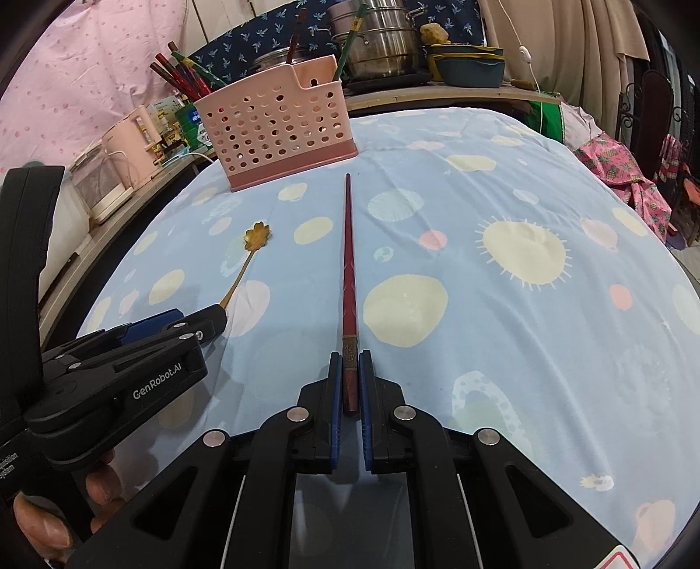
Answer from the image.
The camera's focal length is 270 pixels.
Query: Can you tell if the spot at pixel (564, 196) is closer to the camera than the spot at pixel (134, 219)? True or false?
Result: True.
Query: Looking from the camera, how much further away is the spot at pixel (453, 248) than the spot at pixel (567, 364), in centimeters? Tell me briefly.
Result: The spot at pixel (453, 248) is farther by 6.7 centimetres.
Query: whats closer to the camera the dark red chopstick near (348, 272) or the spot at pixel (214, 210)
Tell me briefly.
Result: The closer one is the dark red chopstick near (348, 272).
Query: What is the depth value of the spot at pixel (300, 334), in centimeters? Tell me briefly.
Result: The spot at pixel (300, 334) sits about 14.7 centimetres away.
